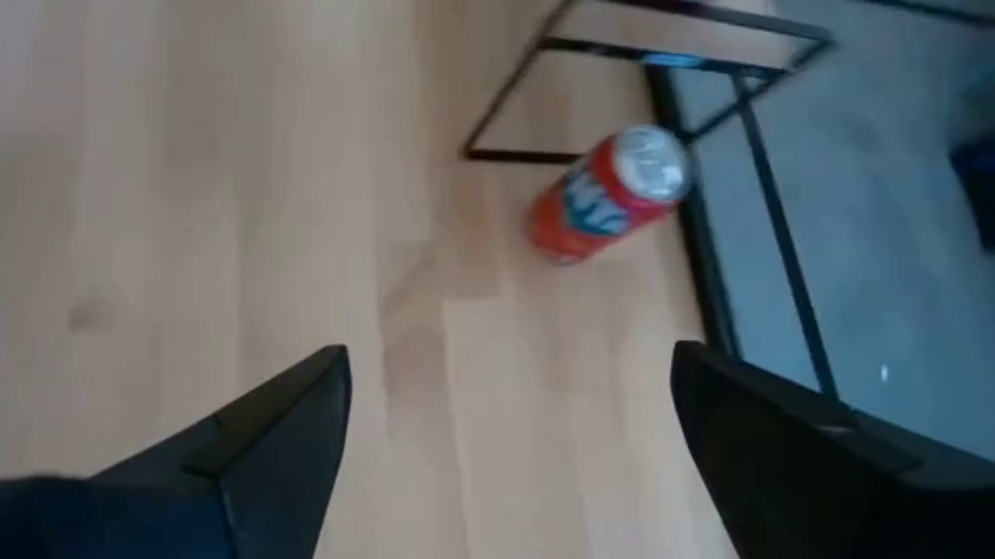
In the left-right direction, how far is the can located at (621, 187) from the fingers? Right 9 cm
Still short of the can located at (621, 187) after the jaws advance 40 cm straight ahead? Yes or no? No
